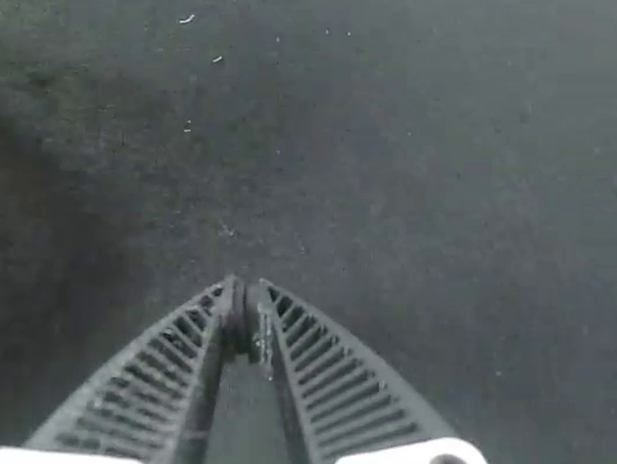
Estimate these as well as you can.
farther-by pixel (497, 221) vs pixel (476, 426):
4.2 cm
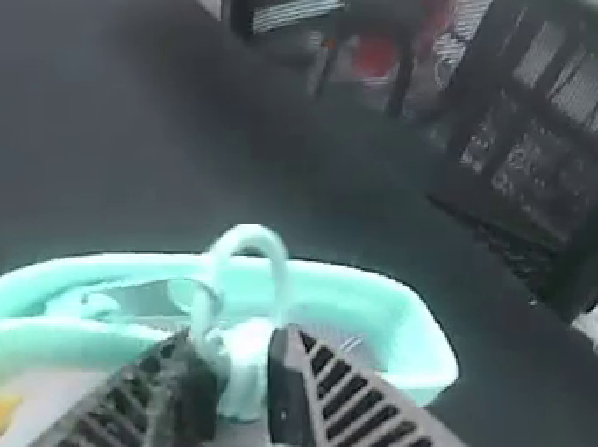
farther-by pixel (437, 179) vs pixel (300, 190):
20.5 cm
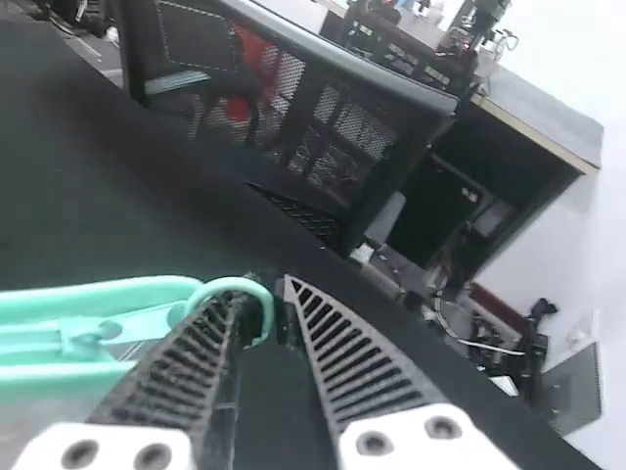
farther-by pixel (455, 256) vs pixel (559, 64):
35.3 cm
